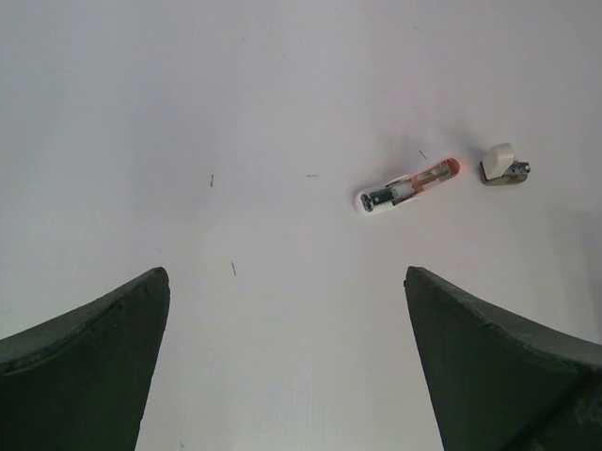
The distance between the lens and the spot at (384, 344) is 39cm.
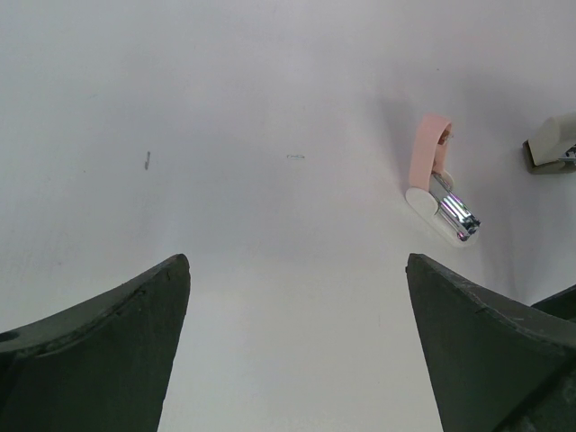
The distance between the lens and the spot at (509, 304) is 9cm.
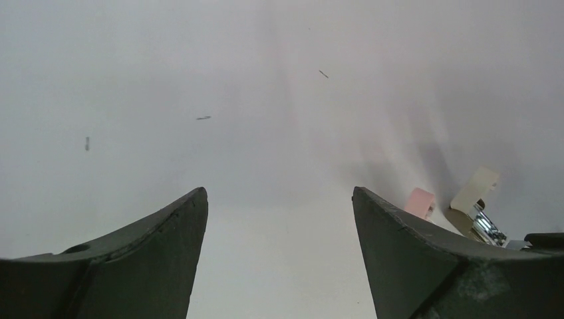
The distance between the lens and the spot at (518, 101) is 35cm.
